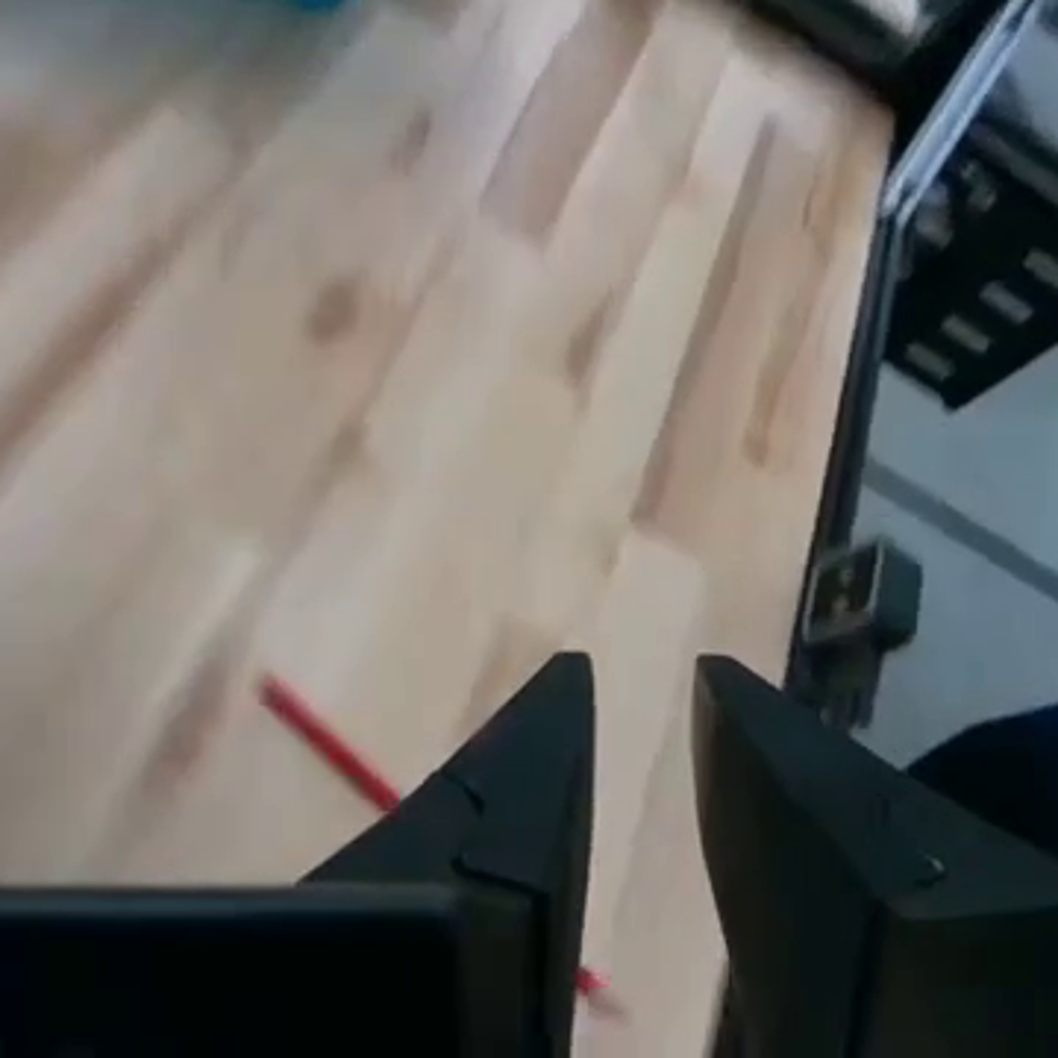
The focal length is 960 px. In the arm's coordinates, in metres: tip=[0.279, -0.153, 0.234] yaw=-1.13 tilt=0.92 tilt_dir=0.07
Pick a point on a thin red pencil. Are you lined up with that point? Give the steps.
Thin red pencil: at (280, 695)
Spot straight below the gripper: (282, 919)
Gap right in the image ≈ -0.011 m
Gap up in the image ≈ 0.074 m
Image right, in the arm's axes = (cos(yaw), sin(yaw)) = (cos(-1.13), sin(-1.13)) = (0.427, -0.904)
Image up, in the arm's axes = (-sin(yaw), cos(yaw)) = (0.904, 0.427)
Move = gap right × image right + gap up × image up = -0.011 × (0.427, -0.904) + 0.074 × (0.904, 0.427) = (0.062, 0.042) m
New position = tip + move = (0.279, -0.153) + (0.062, 0.042) = (0.341, -0.111) m
Length of the move = √(0.062² + 0.042²) = 0.075 m
Lined up (within 0.02 m)? 0.075 ≥ 0.02, so no
